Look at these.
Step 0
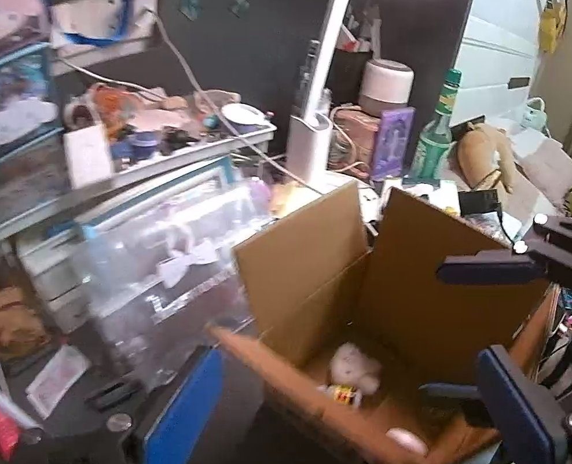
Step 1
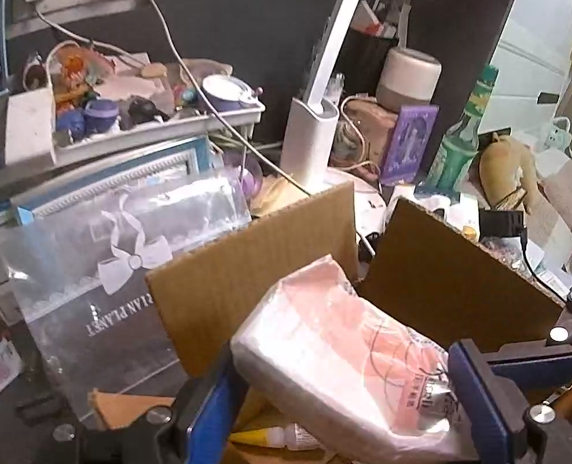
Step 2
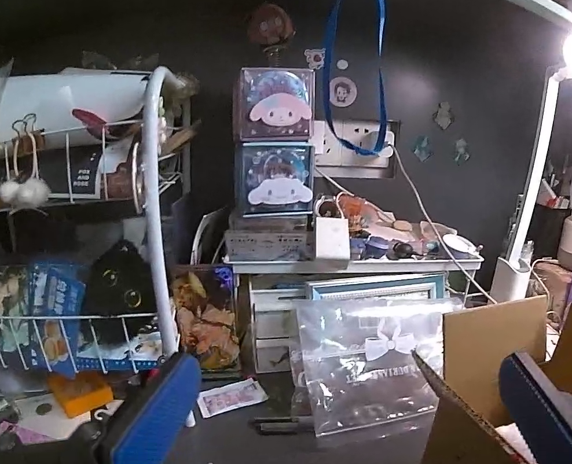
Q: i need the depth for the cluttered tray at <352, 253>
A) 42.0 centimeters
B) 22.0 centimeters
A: A)
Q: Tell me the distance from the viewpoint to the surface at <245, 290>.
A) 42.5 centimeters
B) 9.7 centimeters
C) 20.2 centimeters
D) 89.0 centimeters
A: A)
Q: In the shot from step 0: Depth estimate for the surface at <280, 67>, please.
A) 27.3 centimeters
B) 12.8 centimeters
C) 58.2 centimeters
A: C)
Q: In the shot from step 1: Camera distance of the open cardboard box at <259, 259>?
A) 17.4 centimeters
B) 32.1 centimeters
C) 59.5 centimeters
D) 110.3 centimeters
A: A)
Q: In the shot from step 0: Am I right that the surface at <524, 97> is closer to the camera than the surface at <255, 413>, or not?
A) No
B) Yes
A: A)
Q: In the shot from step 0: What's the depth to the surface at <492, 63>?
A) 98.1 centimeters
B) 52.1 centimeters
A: A)
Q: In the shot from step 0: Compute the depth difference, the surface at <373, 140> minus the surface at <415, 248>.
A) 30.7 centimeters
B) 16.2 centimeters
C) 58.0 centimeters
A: A)
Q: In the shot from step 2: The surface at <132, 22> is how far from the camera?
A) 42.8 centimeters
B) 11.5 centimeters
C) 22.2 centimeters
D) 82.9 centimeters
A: A)
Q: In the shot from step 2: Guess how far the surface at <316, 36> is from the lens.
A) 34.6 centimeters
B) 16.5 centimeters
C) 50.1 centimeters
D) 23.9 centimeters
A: C)
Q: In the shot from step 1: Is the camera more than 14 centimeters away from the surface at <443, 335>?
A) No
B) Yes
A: B)
